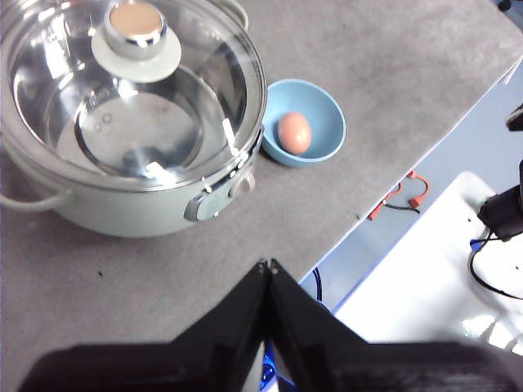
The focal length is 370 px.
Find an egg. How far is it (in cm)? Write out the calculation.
Position in the image: (295, 134)
Edge pixels: (278, 133), (310, 133)
Span in the image = 310 - 278 = 32 px
Actual span ≈ 4.4 cm
Depth = focal length · actual span / span in the image = 370 · 4.4 / 32 = 50.9 cm
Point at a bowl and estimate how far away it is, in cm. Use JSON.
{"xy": [298, 95], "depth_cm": 50.5}
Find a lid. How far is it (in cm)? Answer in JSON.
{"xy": [129, 95], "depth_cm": 43.0}
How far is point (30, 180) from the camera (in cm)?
32.0
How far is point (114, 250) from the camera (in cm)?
40.5
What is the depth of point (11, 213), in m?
0.39
